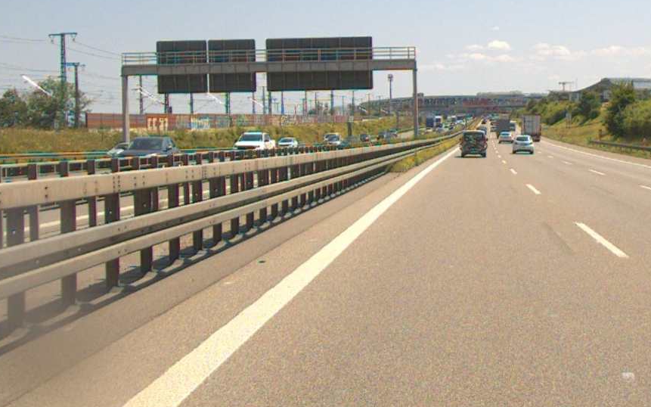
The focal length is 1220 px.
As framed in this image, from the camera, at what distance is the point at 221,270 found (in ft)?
47.3

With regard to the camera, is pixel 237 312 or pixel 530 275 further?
pixel 530 275

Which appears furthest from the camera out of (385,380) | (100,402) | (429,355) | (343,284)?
(343,284)

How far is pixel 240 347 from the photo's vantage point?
30.0 ft

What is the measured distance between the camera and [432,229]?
2052cm

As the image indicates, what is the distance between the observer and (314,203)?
2822cm

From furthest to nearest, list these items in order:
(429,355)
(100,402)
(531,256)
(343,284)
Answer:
(531,256), (343,284), (429,355), (100,402)

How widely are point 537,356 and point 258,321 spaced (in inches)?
105

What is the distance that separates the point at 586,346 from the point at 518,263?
6.01 meters

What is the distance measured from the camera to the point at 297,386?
774 cm

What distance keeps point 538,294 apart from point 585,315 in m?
1.64

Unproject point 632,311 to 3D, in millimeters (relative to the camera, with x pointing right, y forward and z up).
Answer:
(2726, 10698, -923)

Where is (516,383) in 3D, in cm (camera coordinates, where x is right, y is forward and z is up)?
(120, 768, -109)

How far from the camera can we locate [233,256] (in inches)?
634

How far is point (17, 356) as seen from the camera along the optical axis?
29.3 ft

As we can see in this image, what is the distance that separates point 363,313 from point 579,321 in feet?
6.27

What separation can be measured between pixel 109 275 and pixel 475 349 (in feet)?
16.1

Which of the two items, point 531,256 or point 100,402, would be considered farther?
point 531,256

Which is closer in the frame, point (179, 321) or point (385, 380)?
point (385, 380)

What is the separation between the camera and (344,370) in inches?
322

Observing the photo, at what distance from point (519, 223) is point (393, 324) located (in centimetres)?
1189

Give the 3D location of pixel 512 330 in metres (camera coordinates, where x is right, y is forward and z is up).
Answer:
(1.50, 9.84, -0.98)

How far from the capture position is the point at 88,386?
7.76m
